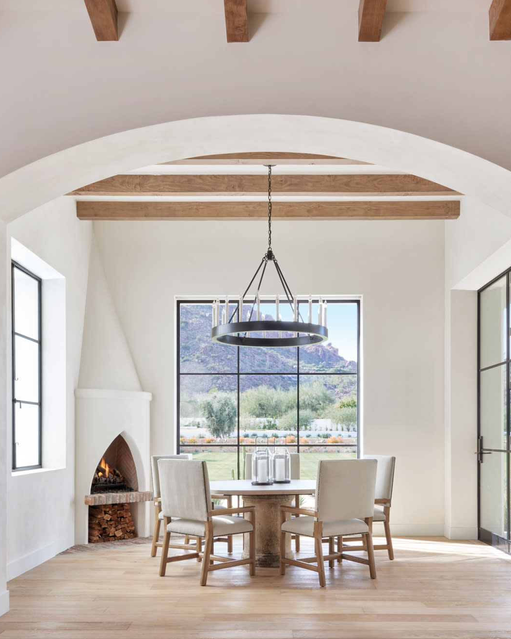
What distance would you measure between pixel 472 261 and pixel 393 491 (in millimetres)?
2627

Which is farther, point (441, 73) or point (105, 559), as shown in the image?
point (105, 559)

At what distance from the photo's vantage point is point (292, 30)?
3.85 m

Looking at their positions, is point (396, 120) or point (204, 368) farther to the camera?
point (204, 368)

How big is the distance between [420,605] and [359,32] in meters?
3.50

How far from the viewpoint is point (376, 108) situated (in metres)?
3.80

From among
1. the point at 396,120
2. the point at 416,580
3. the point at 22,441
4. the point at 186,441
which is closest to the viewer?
the point at 396,120

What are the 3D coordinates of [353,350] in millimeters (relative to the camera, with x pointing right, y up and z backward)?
(1141, -356, -7893)

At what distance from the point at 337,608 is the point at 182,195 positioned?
12.2 ft

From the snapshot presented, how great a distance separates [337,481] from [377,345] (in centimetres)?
273

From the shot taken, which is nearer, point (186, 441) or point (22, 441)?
point (22, 441)

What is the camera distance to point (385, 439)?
7.37 meters

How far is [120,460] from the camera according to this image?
731 centimetres

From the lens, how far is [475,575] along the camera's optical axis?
523 centimetres

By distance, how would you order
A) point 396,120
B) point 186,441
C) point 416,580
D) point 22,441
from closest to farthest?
1. point 396,120
2. point 416,580
3. point 22,441
4. point 186,441

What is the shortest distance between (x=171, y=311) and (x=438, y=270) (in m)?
2.99

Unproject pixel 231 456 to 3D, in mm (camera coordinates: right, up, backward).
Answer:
(-273, -1554, -7703)

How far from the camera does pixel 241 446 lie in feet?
25.3

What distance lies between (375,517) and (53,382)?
10.6 feet

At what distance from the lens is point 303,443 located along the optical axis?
7777mm

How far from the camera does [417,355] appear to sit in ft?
24.4

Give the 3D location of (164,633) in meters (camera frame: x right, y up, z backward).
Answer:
(-0.51, -1.75, -3.75)

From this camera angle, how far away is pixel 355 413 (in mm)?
7819
